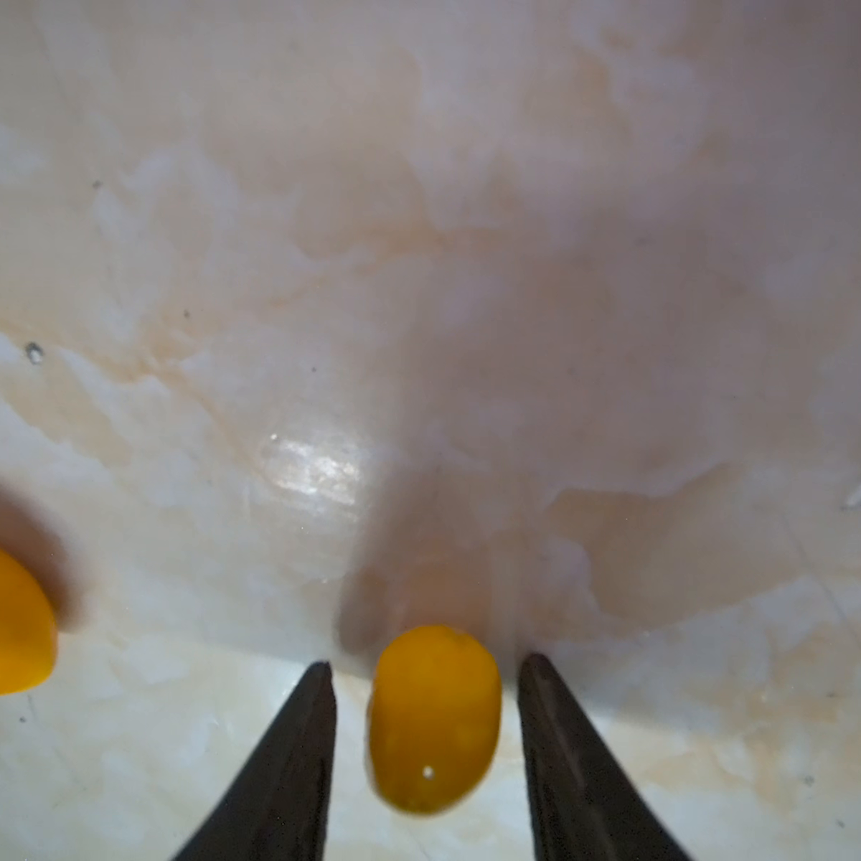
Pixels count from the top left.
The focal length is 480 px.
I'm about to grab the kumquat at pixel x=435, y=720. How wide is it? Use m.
about 0.023 m
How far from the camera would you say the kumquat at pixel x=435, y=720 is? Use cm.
about 7.8 cm
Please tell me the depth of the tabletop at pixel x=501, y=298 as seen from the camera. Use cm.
about 7.5 cm
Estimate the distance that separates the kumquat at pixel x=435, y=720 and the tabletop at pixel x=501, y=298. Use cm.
about 6.4 cm
